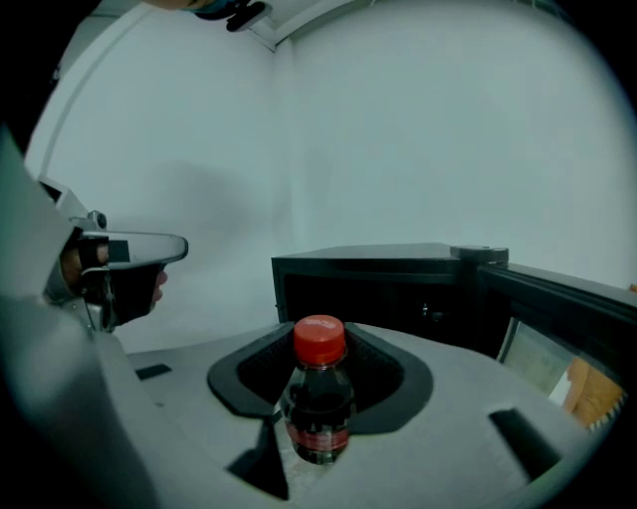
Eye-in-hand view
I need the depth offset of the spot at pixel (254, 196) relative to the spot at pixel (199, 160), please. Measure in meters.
Roughly 0.207 m
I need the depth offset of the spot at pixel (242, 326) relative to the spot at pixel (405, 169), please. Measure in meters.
Roughly 0.089 m
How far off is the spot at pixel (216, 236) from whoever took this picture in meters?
Roughly 0.500 m
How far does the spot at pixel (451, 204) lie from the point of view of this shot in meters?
Roughly 0.401 m
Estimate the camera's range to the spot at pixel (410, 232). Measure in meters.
Roughly 0.482 m
